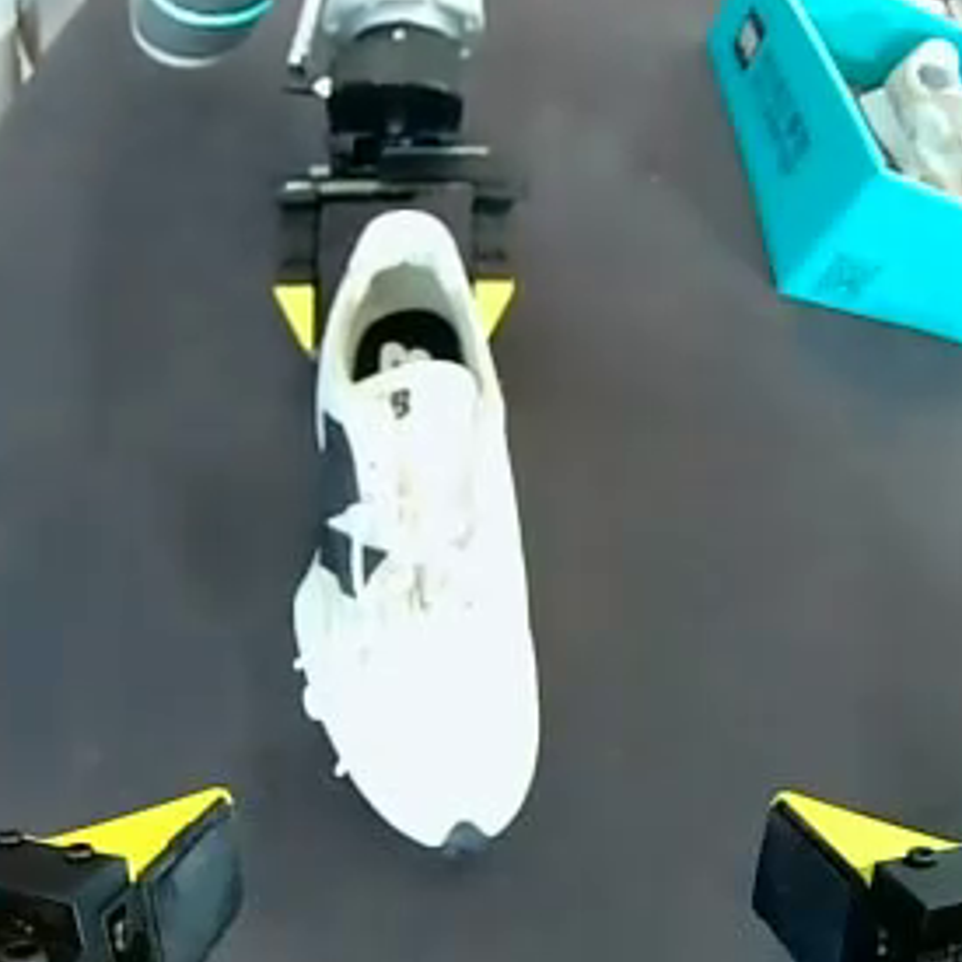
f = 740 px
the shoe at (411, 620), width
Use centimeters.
I'd put it at 8.8 centimeters.

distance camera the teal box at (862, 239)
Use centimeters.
It's roughly 43.0 centimeters from the lens.

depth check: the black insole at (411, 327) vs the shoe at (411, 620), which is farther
the black insole

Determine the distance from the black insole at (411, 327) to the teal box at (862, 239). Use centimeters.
Close to 31.1 centimeters.

